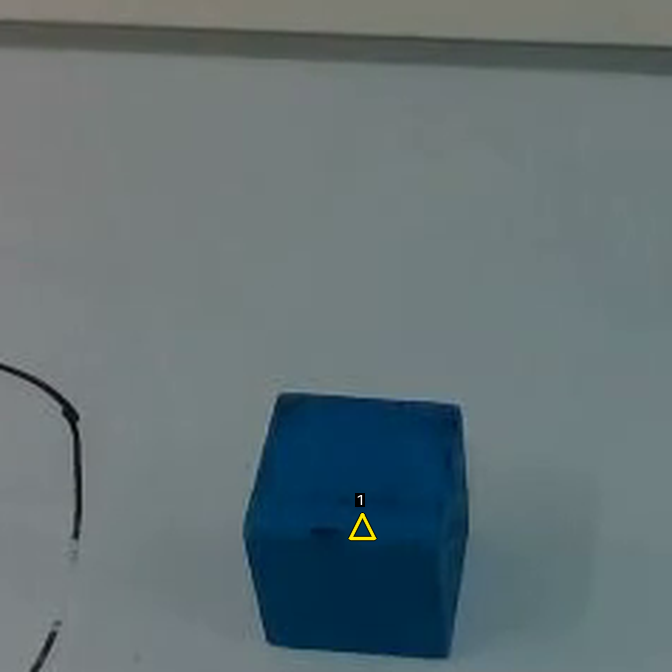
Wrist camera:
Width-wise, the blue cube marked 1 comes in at 58 mm.
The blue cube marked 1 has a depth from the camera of 424 mm.
